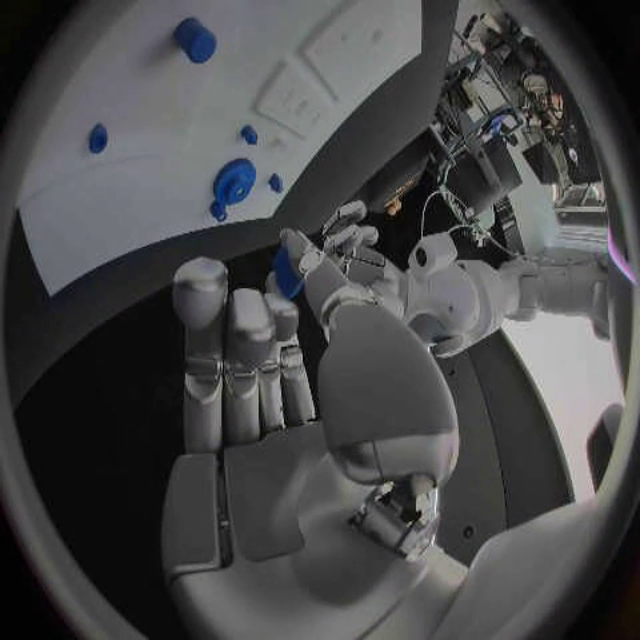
| the round blue disc at <236, 176> camera range | 17.9 cm. |
| pixel <340, 146> camera range | 29.4 cm. |
| pixel <258, 151> camera range | 18.1 cm. |
